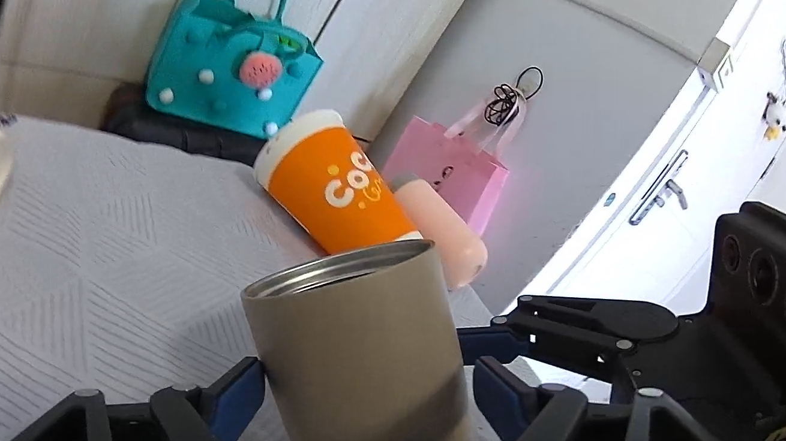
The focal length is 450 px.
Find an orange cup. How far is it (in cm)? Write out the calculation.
Location: (311, 166)
Opposite edges: (296, 220), (374, 167)
Size in pixels = sqrt((374 - 296)^2 + (220 - 167)^2) = 94 px
True size: about 7.2 cm
Depth = focal length * true size / size in pixels = 450 * 7.2 / 94 = 34.5 cm
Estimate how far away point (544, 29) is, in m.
0.918
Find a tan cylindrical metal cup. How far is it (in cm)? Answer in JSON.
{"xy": [354, 334], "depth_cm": 12.9}
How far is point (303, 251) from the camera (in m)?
0.334
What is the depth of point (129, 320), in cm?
20.0
